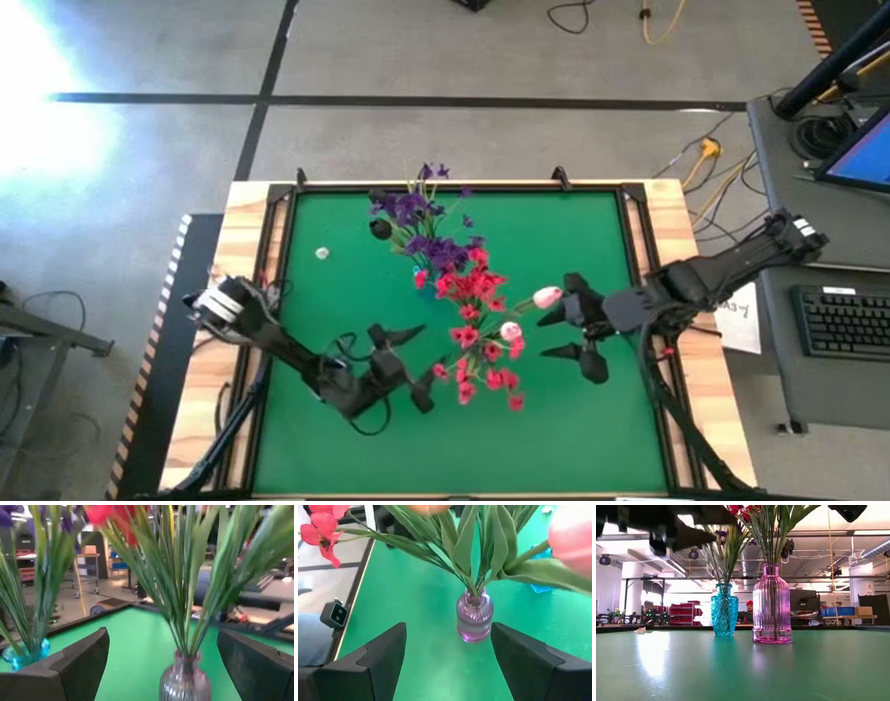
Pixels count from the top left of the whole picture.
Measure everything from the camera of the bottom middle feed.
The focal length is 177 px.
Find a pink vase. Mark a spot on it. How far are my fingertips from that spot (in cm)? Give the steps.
Where the fingertips would meet: pixel (453, 632), depth ≈ 10.9 cm
Pink vase: pixel (474, 616), depth ≈ 27.2 cm
Forward = object depth - fingertip depth = 27.2 - 10.9 = 16.3 cm
Right of the fingertips ≈ 4.9 cm
Down from the fingertips ≈ 0.3 cm
Total distance = √(forward² + right² + down²) = √(16.3² + 4.9² + 0.3²) = 17.0 cm
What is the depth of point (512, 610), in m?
0.367
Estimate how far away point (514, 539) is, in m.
0.144
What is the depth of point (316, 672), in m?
0.035
